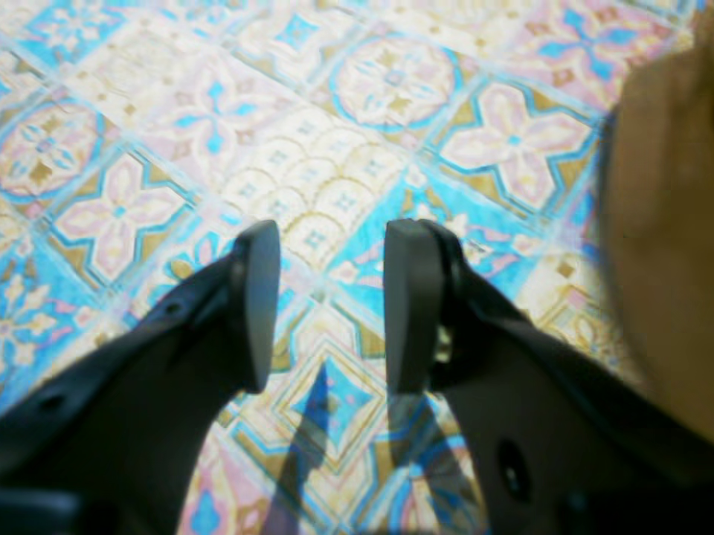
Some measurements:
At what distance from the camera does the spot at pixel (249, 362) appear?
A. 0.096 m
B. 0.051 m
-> A
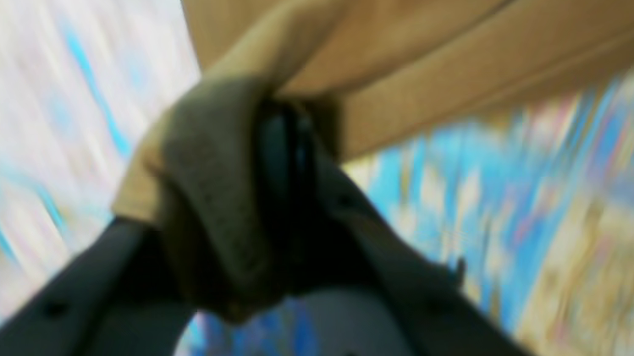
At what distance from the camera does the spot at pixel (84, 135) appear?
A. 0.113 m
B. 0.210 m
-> B
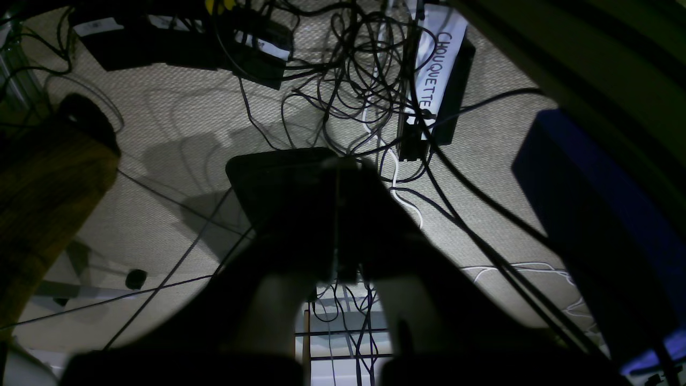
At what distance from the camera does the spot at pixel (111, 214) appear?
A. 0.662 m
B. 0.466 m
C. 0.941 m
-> C
